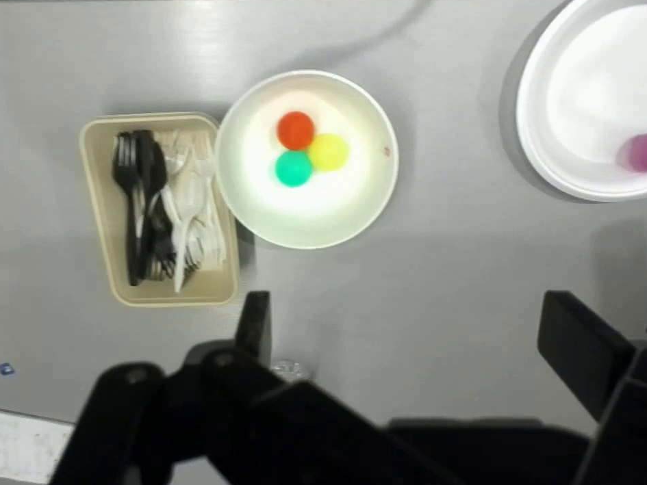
The surface at (x=578, y=418) sits 0.692 metres from the camera.
The range from the camera to the bowl located at (x=305, y=225) is 0.539 metres.
The range from the camera to the surface at (x=600, y=352) is 0.129 metres.
